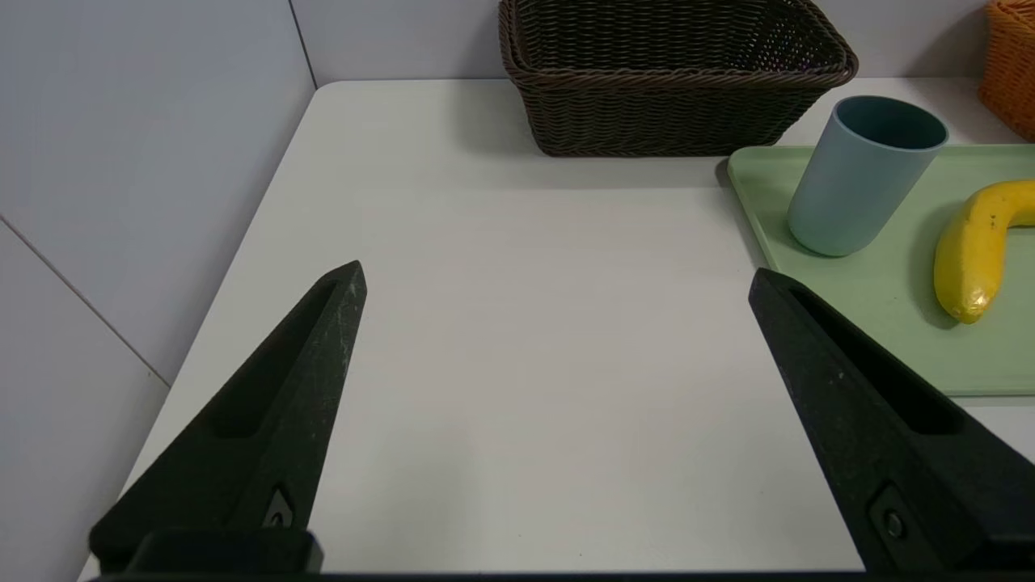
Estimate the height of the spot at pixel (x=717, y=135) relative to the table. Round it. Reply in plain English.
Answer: Measured up from the table, the spot at pixel (x=717, y=135) is at 3 cm.
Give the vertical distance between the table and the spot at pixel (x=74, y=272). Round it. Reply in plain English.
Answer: The spot at pixel (x=74, y=272) is 9 cm above the table.
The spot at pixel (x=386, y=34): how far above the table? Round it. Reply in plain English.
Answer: Measured up from the table, the spot at pixel (x=386, y=34) is at 5 cm.
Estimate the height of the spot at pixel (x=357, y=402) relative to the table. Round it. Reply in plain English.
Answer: The spot at pixel (x=357, y=402) is 0 cm above the table.
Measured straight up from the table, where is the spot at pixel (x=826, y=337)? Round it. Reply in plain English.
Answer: The spot at pixel (x=826, y=337) is 22 cm above the table.
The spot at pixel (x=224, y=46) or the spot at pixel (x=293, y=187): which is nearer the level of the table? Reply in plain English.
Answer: Of the spot at pixel (x=224, y=46) and the spot at pixel (x=293, y=187), the spot at pixel (x=293, y=187) is lower.
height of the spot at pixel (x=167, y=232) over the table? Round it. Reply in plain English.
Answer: The spot at pixel (x=167, y=232) is 6 cm above the table.
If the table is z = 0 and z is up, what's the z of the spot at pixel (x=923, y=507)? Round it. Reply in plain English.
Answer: Measured up from the table, the spot at pixel (x=923, y=507) is at 22 cm.
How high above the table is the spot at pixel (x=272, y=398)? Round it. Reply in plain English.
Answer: The spot at pixel (x=272, y=398) is 23 cm above the table.
